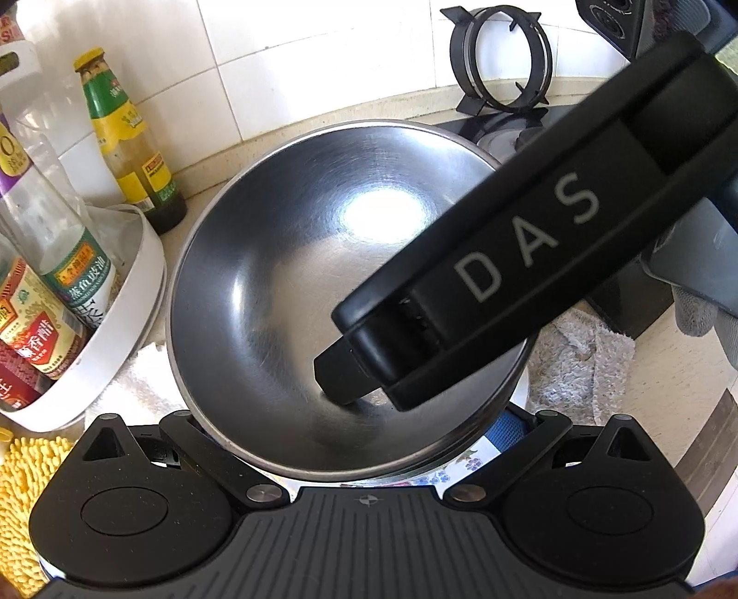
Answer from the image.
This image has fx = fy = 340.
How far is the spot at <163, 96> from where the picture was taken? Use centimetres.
30.4

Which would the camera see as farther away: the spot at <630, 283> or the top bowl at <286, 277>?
spot at <630, 283>

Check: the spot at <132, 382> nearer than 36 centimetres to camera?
Yes.

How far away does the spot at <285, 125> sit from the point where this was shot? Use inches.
16.1

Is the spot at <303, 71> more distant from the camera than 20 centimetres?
Yes.

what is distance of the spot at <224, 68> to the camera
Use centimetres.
31.7

